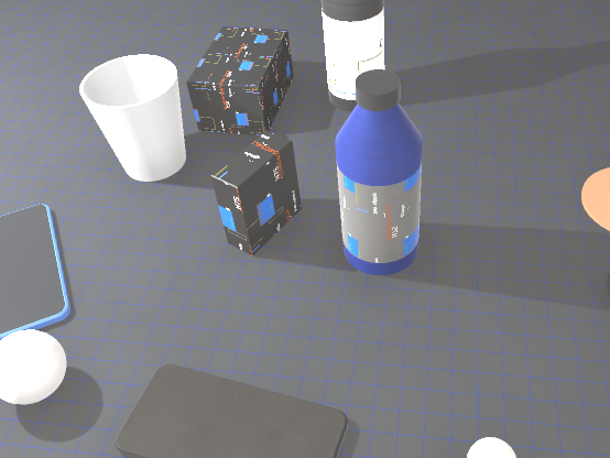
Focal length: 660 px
I'd like to know the distance between the cup at column 140, row 124 and point column 47, row 214. In metres, please.
Answer:
0.118
How far back from the lens is the cup at column 140, row 124 in metres?
Answer:
0.580
Which has the lower depth value, the phone at column 235, row 436 or point column 139, row 74?
Answer:
phone at column 235, row 436
